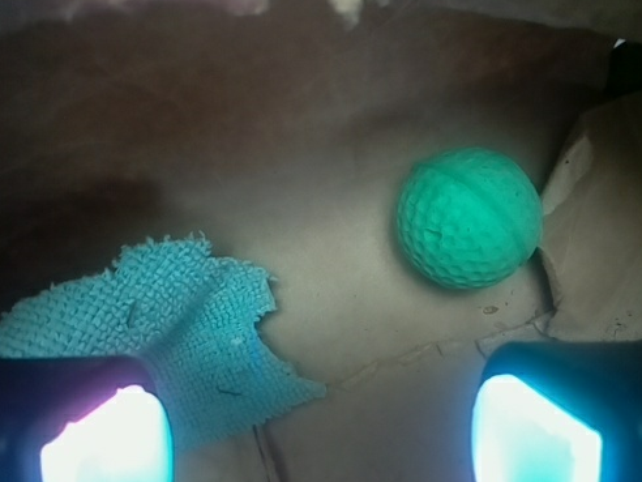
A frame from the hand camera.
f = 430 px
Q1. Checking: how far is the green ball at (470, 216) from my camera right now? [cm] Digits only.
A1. 10.9

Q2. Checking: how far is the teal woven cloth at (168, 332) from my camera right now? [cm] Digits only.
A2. 11.7

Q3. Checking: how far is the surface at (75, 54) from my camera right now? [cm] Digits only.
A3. 7.9

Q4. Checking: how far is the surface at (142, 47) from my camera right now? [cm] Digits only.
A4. 8.6

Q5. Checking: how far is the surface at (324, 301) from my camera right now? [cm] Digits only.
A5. 14.5

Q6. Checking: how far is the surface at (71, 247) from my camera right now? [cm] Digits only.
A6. 13.8

